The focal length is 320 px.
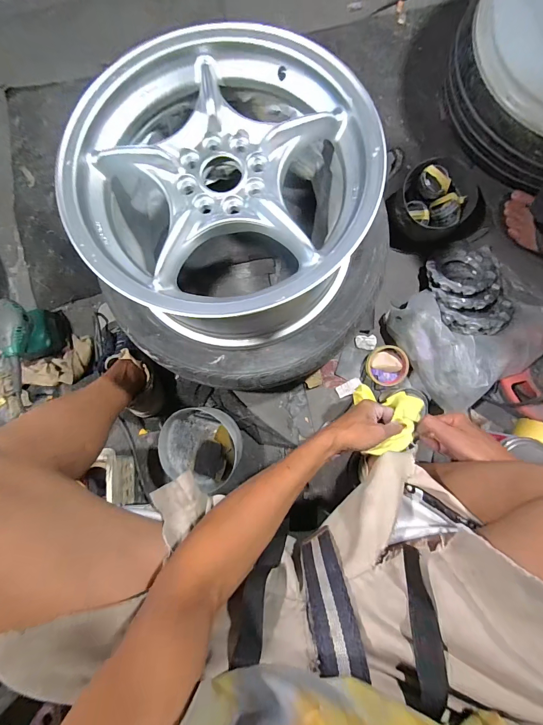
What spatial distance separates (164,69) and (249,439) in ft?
2.034

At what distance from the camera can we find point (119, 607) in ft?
0.942

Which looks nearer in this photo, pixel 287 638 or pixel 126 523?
pixel 287 638

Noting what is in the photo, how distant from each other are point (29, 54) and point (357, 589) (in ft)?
4.503

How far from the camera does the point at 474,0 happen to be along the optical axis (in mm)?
649

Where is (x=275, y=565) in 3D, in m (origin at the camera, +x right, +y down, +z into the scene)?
(0.004, 0.227, 0.354)

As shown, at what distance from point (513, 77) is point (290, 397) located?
2.377ft

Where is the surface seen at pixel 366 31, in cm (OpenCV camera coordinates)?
(23.3, -81.0, 77.5)

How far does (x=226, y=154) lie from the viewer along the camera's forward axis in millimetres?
417

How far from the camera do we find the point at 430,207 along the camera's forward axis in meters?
0.678

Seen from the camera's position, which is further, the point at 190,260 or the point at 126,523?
the point at 190,260

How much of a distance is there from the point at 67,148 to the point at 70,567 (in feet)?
1.558

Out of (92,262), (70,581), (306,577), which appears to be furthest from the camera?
(92,262)

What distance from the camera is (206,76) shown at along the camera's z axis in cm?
42.7

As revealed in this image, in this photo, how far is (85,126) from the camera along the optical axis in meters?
0.406

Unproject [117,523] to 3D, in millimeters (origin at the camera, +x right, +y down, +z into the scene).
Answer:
(-161, 168, 331)

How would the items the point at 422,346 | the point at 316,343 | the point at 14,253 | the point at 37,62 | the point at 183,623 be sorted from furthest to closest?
the point at 37,62 → the point at 14,253 → the point at 422,346 → the point at 316,343 → the point at 183,623

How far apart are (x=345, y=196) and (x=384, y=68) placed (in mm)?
621

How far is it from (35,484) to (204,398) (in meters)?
0.412

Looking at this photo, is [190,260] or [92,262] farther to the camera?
[190,260]

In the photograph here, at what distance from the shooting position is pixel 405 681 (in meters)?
0.273

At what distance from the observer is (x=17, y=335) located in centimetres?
61.9

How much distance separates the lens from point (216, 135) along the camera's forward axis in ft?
1.408
